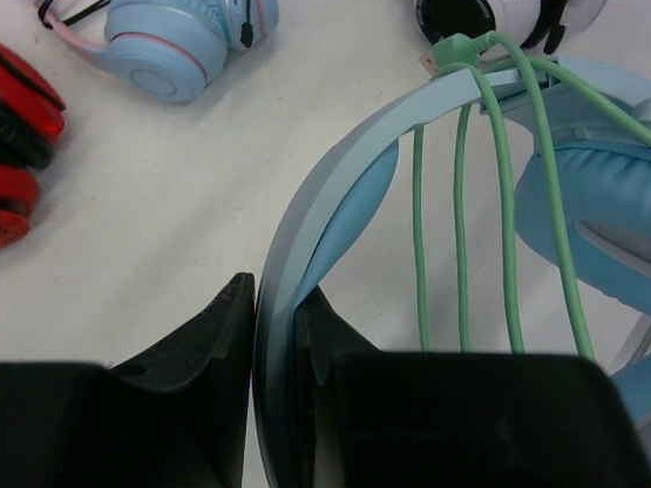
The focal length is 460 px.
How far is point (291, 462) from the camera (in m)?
0.117
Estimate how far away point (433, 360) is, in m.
0.033
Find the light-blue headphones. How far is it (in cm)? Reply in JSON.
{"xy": [602, 117], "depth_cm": 14.3}
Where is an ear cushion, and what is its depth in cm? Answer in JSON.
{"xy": [612, 187], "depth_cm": 14.7}
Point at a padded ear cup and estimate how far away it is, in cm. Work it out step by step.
Position in the image: (164, 35)
Edges: (109, 12), (222, 69)
Size in pixels = √((222 - 109)² + (69 - 12)²) = 127 px
Physical size ≈ 8.1 cm
Depth = focal length × physical size / size in pixels = 460 × 8.1 / 127 = 29.3 cm
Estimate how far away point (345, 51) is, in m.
0.377
